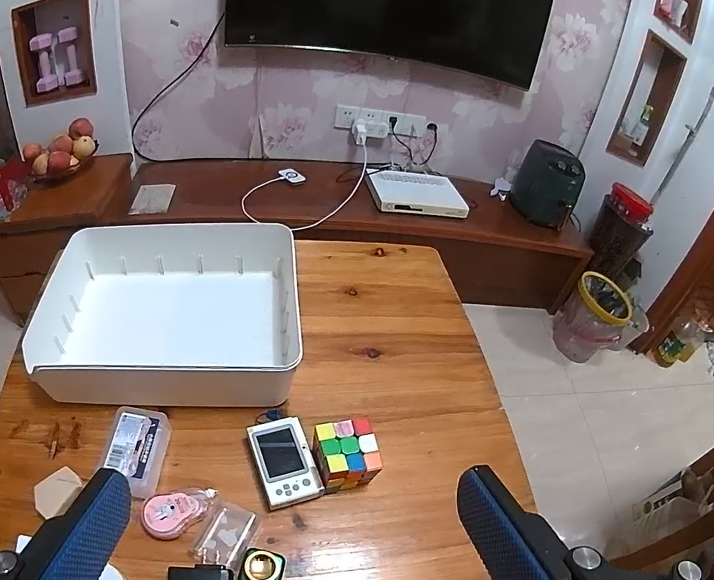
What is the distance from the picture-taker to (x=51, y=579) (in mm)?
50

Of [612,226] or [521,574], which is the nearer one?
[521,574]

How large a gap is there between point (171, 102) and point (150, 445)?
1.29 meters

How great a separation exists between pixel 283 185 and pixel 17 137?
0.99 metres

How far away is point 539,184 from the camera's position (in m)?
1.43

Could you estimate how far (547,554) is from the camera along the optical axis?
2.76 inches

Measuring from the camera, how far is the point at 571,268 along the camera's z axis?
5.072ft

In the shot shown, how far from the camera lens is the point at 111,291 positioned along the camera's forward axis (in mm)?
521

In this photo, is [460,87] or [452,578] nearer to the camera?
[452,578]

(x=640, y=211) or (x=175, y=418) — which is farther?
(x=640, y=211)

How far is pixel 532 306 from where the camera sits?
1.70m

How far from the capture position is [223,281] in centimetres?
57.3

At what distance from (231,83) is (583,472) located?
5.745ft

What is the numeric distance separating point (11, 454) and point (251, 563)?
303 mm

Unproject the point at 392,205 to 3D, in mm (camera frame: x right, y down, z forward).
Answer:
(115, -268, 1314)

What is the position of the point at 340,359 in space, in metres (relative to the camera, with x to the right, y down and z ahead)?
(-0.020, 0.086, 0.513)

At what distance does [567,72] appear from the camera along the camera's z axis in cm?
135.2
